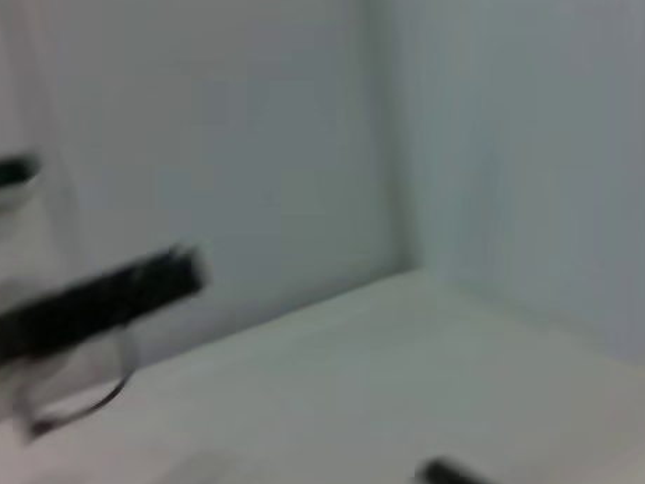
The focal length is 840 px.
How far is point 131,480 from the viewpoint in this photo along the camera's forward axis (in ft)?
2.23

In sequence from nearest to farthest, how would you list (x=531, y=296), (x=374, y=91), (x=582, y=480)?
(x=582, y=480), (x=531, y=296), (x=374, y=91)

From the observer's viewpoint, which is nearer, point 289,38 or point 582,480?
point 582,480

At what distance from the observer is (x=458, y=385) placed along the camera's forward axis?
27.71 inches

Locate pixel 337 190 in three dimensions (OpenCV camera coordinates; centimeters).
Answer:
(1.6, -5.8, 94.6)

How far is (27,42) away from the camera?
0.78 metres

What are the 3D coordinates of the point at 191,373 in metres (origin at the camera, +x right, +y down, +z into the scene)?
(-0.127, 0.129, 0.842)

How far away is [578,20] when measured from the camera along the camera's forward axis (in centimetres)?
61.5

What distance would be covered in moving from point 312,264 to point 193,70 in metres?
0.25

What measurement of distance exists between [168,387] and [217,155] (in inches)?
9.36

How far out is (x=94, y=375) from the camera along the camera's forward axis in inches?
34.97

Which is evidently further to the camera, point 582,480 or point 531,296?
point 531,296

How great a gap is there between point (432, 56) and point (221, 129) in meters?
0.23

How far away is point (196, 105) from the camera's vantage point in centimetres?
85.7

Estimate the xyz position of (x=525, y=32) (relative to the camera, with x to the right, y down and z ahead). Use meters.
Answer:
(0.163, -0.168, 0.670)

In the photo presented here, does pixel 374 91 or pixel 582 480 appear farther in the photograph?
pixel 374 91

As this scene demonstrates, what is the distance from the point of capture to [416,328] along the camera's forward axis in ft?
2.72

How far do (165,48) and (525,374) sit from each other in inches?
18.01

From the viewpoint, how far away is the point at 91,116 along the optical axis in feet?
2.69

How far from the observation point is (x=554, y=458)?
588mm

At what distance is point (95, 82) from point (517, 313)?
1.484 feet

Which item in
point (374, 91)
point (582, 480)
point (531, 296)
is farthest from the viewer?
point (374, 91)

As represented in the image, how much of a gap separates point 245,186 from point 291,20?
0.18 metres
